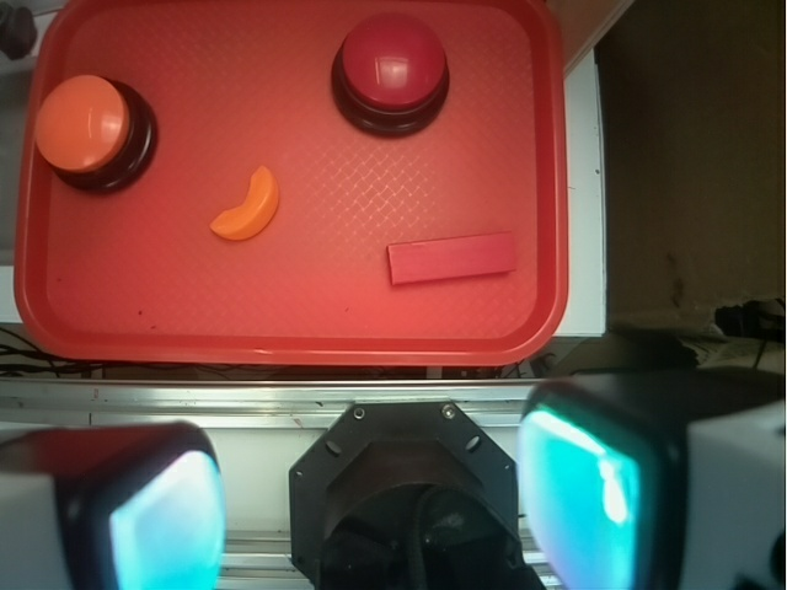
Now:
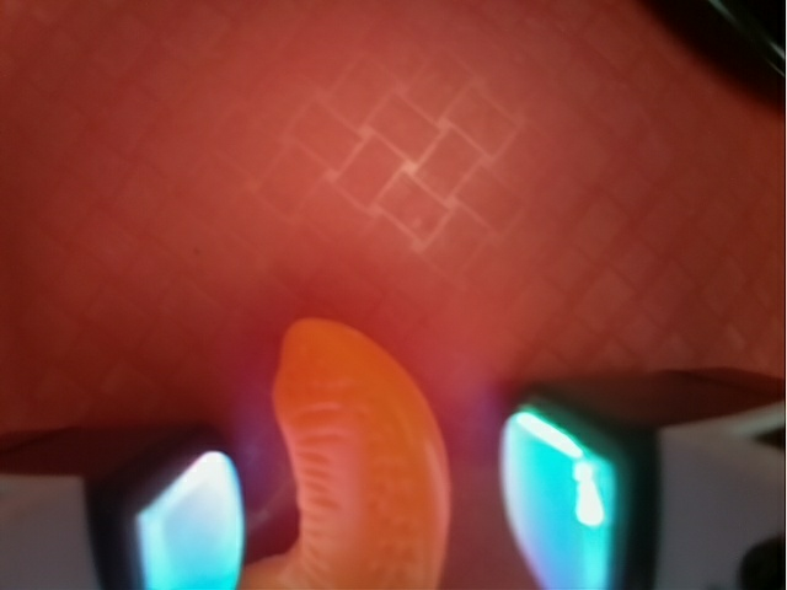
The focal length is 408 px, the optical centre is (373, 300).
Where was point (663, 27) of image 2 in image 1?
[347, 121]
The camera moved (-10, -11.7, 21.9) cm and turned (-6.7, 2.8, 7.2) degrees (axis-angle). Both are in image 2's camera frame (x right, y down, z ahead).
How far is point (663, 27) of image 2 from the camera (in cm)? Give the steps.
Match in image 1: (347, 121)
Lens distortion: too large to triangulate
Depth by eye ≈ 6.0 cm
